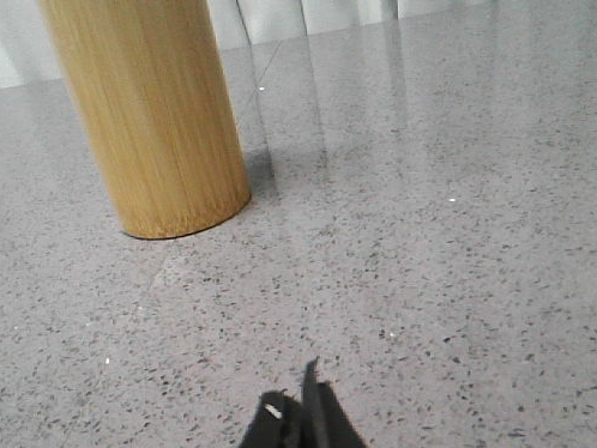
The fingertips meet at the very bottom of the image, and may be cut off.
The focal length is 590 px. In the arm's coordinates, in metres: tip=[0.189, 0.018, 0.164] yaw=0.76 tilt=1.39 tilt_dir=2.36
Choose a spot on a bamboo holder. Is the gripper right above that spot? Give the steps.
Bamboo holder: pixel (140, 59)
Going straight down, the gripper lands: below the image
Gap right in the image ≈ -0.062 m
Gap up in the image ≈ 0.203 m
Image right, in the arm's axes = (cos(yaw), sin(yaw)) = (cos(0.76), sin(0.76)) = (0.725, 0.689)
Image up, in the arm's axes = (-sin(yaw), cos(yaw)) = (-0.689, 0.725)
Move = gap right × image right + gap up × image up = -0.062 × (0.725, 0.689) + 0.203 × (-0.689, 0.725) = (-0.185, 0.104) m
New position = tip + move = (0.189, 0.018) + (-0.185, 0.104) = (0.004, 0.122) m
Distance to move = √((-0.185)² + 0.104²) = 0.212 m
Lined up (within 0.02 m)? 0.212 ≥ 0.02, so no
